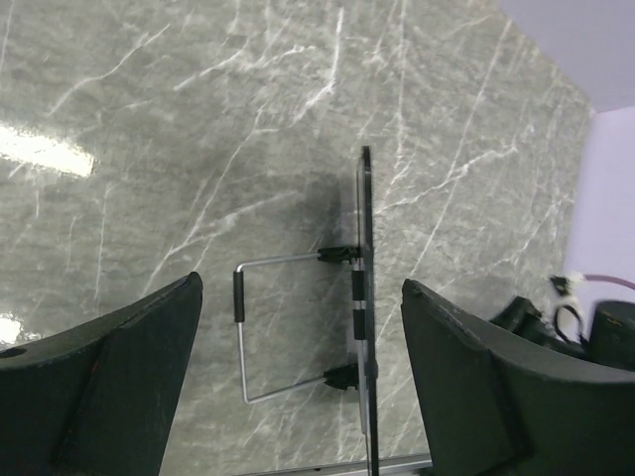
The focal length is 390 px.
depth reading for the surface at [320, 96]: 43.9 cm
the surface at [377, 173] observed depth: 49.2 cm
the surface at [320, 96] to the surface at [100, 263] dist: 28.5 cm
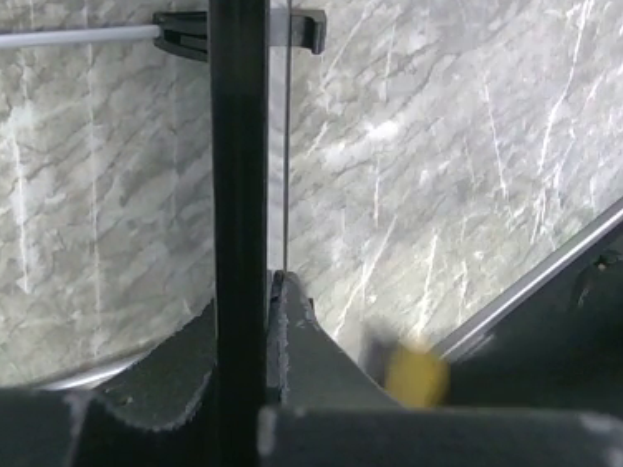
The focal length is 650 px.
depth reading for the surface at [302, 164]: 31.3 cm
the surface at [343, 264] observed depth: 35.8 cm
the surface at [130, 50] to the surface at [171, 328] dist: 13.2 cm
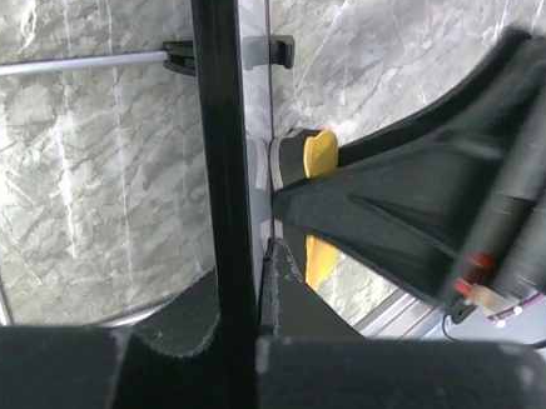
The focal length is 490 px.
depth reading for the surface at [189, 89]: 26.3 cm
the surface at [44, 277] observed depth: 25.9 cm
the surface at [473, 319] to the surface at [44, 277] dist: 42.6 cm
